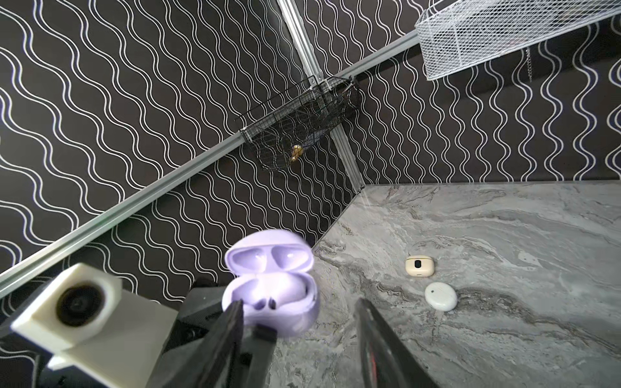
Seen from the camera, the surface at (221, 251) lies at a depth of 57.9 centimeters.
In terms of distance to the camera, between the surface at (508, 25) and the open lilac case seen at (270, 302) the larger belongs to the surface at (508, 25).
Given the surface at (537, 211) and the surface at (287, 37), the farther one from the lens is the surface at (287, 37).
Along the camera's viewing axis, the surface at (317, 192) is 80.1 centimeters out.
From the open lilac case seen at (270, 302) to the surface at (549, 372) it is 39.7 centimeters.
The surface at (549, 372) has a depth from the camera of 26.8 centimeters.
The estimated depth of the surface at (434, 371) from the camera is 31.8 centimeters.
